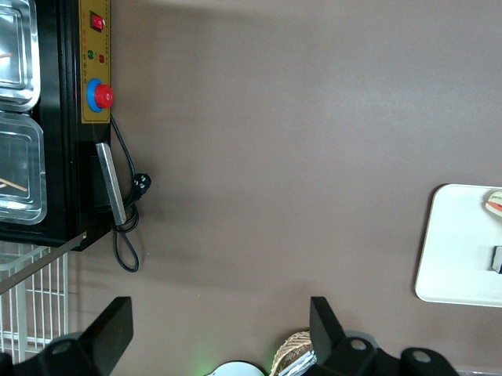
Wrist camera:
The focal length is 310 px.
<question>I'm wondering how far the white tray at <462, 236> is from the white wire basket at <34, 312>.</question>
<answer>Close to 949 mm.</answer>
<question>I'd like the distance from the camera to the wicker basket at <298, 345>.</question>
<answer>The wicker basket at <298, 345> sits about 639 mm away.</answer>
